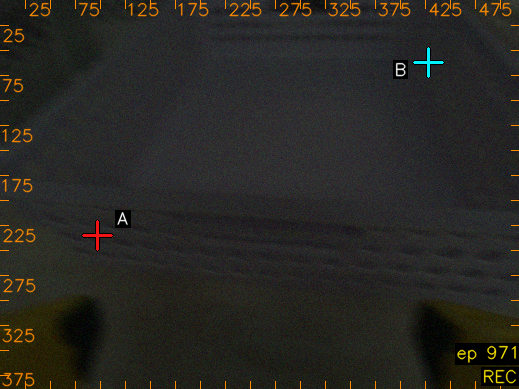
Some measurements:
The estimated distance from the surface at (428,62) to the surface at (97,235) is thirty centimetres.
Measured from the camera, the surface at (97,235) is sixteen centimetres away.
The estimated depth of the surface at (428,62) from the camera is twenty-eight centimetres.
